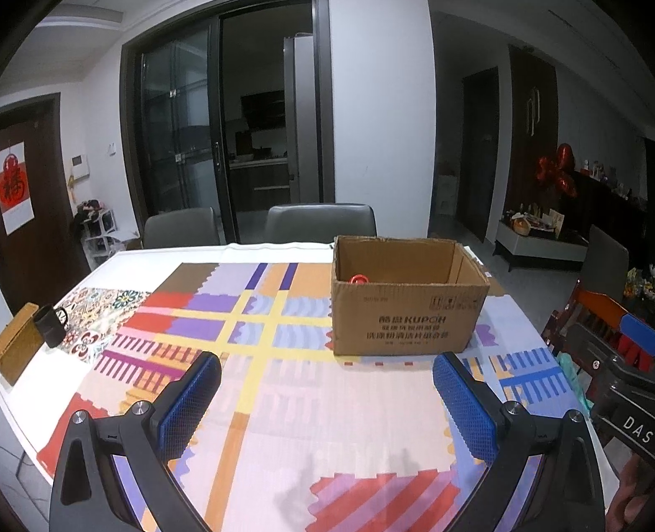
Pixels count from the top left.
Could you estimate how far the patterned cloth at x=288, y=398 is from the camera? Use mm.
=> 337 millimetres.
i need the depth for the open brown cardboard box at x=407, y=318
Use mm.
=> 354 millimetres.
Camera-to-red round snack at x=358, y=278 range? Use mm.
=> 355 millimetres.
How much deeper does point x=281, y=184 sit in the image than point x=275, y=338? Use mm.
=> 2912 millimetres.
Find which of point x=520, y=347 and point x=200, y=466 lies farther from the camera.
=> Point x=520, y=347.
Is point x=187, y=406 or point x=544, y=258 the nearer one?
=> Point x=187, y=406.
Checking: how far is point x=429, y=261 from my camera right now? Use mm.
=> 462 millimetres.
